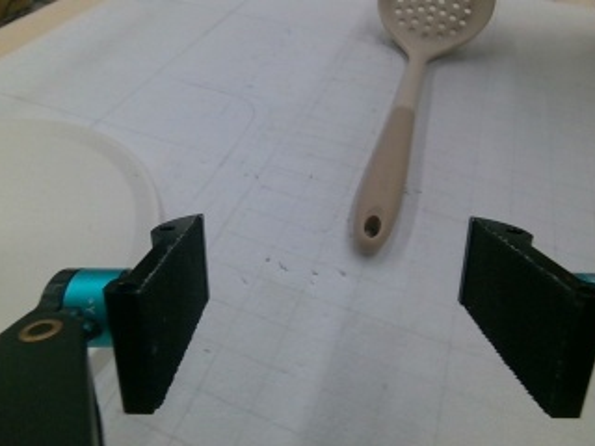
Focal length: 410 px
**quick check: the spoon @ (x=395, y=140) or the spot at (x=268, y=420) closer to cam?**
spot at (x=268, y=420)

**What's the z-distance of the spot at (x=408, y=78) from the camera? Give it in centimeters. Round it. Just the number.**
32

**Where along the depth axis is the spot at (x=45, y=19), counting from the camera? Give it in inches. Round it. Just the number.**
15

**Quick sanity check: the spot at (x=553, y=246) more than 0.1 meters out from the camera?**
Yes

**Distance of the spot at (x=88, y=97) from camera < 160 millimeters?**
No

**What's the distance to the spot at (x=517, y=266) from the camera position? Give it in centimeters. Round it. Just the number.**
8

